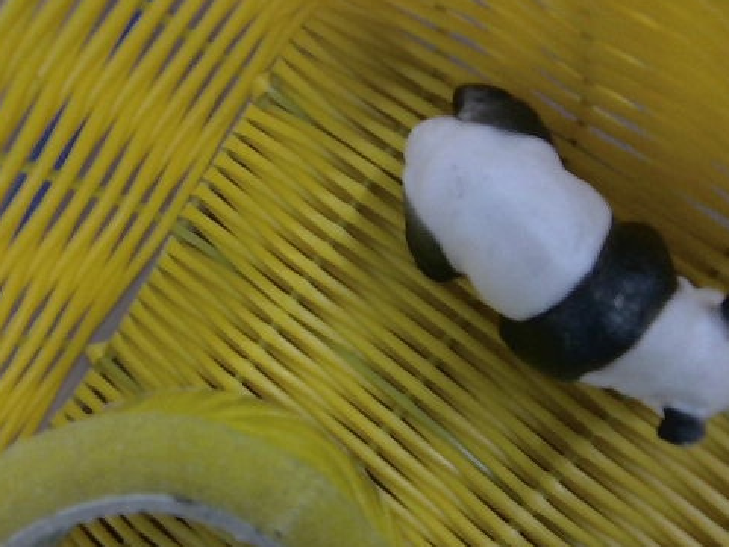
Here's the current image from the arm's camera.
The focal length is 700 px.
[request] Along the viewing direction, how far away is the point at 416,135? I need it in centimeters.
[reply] 15cm, roughly.
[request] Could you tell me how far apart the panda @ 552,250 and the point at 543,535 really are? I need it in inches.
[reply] 3in or so.
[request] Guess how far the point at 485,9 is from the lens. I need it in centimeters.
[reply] It's about 15cm away.
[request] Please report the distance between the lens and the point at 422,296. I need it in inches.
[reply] I'd estimate 7in.
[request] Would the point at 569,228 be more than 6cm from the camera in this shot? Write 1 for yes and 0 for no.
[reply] 1
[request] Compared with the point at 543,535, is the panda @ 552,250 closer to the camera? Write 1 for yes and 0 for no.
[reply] 1
